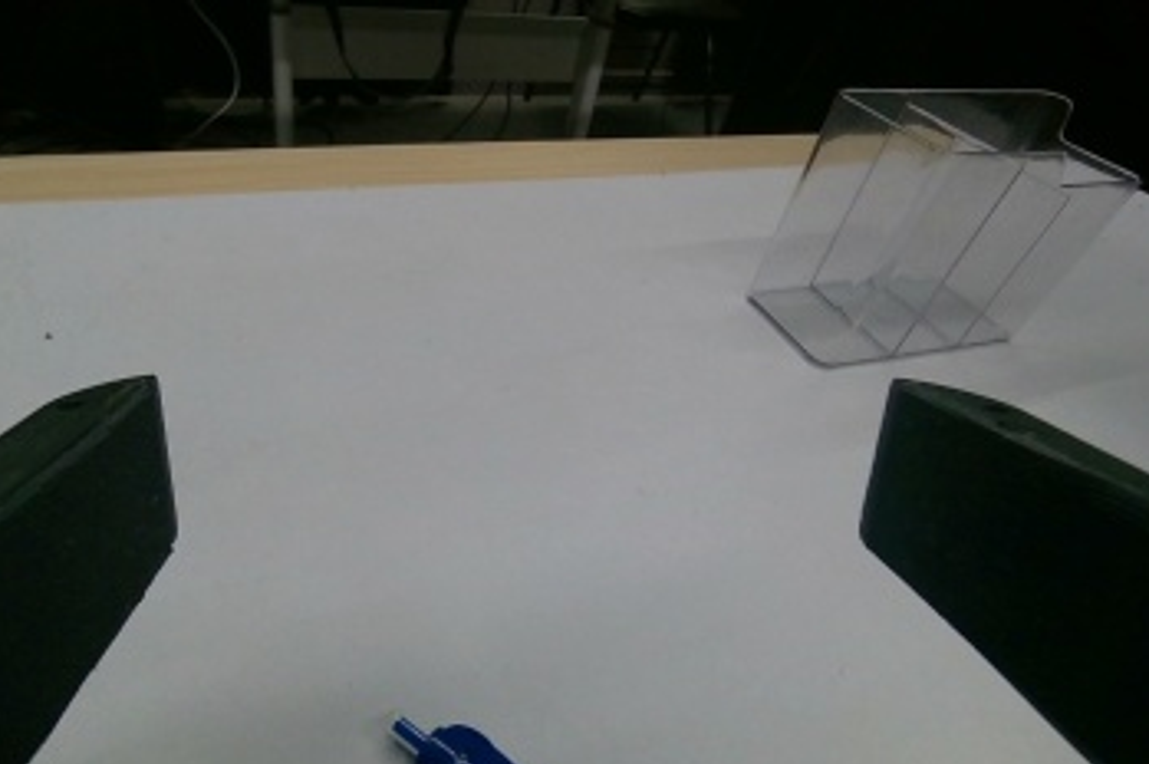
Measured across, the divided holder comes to 15.6 cm.
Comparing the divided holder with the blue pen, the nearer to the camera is the blue pen.
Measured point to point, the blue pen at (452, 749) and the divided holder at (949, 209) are 27.3 cm apart.
